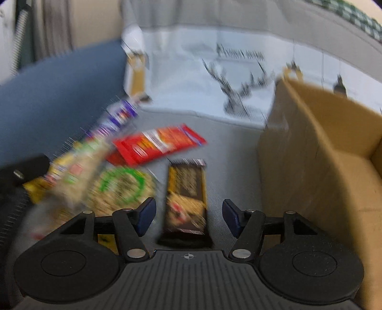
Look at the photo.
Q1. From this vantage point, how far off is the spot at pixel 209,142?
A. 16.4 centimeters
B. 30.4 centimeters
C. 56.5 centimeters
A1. B

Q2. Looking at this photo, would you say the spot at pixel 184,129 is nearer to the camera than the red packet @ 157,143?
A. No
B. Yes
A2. A

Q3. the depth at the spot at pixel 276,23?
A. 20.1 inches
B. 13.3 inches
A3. B

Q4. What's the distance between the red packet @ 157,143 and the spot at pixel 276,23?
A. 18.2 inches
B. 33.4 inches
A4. A

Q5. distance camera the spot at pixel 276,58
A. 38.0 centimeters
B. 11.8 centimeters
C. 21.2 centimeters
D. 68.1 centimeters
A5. A

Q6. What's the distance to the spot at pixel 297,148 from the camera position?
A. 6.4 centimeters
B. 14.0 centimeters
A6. B

